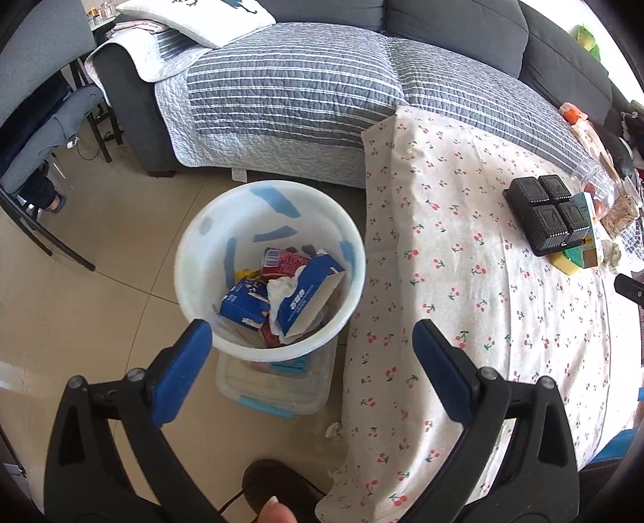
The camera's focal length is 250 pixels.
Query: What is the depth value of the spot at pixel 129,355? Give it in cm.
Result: ~44.6 cm.
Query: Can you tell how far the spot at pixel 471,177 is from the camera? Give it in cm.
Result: ~27.6 cm.
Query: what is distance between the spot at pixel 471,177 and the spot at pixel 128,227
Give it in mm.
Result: ~872 mm.
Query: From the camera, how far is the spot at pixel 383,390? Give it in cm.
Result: ~23.0 cm.
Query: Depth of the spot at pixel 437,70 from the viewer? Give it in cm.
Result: ~37.5 cm.
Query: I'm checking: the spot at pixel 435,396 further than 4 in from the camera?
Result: Yes.
